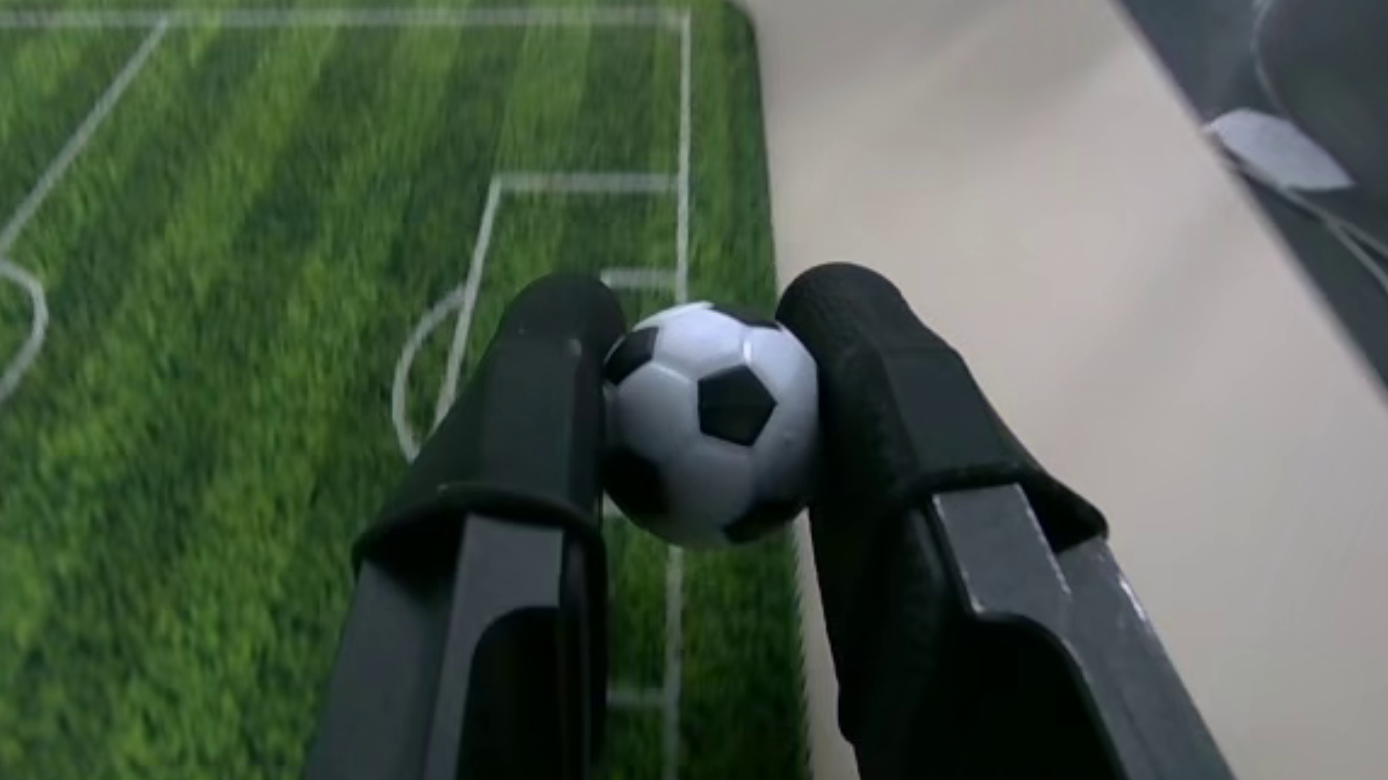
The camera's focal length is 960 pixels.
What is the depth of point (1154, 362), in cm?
12.8
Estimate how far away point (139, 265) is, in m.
0.157
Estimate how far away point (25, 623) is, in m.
0.113
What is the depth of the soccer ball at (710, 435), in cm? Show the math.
True size ≈ 2.1 cm
Edge pixels: (708, 546), (714, 306)
Size in the image = √((714 - 708)² + (546 - 306)²) = 240 px
Distance = focal length × true size / size in the image = 960 × 2.1 / 240 = 8.4 cm
